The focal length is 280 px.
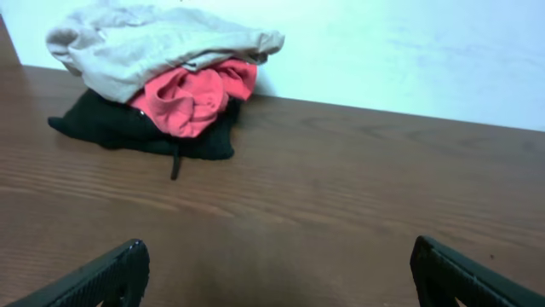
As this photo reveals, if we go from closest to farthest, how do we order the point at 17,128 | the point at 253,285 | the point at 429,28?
the point at 253,285
the point at 17,128
the point at 429,28

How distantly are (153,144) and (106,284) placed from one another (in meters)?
0.328

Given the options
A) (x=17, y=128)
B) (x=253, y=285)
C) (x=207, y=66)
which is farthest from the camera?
(x=17, y=128)

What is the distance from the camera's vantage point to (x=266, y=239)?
29.0 centimetres

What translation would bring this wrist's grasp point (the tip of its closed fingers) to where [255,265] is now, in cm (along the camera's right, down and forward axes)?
(-1.7, 7.2, 16.8)

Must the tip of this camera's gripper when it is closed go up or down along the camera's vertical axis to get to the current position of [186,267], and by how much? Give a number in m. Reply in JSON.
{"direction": "down", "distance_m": 0.070}

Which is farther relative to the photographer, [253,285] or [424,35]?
[424,35]

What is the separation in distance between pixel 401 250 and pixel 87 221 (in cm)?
33.3

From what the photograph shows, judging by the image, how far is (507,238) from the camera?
33.1 centimetres

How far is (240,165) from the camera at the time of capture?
0.390 metres

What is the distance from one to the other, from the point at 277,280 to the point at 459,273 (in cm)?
20.7

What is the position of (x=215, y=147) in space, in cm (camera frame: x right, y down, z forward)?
(-8.2, -0.9, 38.2)

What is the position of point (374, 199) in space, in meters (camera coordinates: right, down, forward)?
(0.130, 0.060, 0.361)

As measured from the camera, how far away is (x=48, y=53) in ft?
1.858

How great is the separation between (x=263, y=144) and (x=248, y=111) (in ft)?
0.387

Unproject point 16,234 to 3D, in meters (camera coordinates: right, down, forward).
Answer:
(-0.245, 0.076, 0.259)

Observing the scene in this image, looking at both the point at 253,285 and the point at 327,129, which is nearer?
the point at 253,285

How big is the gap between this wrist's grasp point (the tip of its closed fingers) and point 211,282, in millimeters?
178

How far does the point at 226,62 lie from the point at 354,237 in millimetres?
263

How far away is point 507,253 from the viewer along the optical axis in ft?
1.025

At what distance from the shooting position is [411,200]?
0.369 metres

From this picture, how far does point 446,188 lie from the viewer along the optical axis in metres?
0.400

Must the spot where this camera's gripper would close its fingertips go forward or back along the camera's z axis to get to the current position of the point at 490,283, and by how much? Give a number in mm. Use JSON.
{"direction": "back", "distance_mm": 30}

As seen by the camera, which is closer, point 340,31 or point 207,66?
point 207,66

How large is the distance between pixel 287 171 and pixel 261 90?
0.266m

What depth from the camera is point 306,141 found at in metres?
0.465

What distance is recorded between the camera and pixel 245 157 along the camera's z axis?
1.329 feet
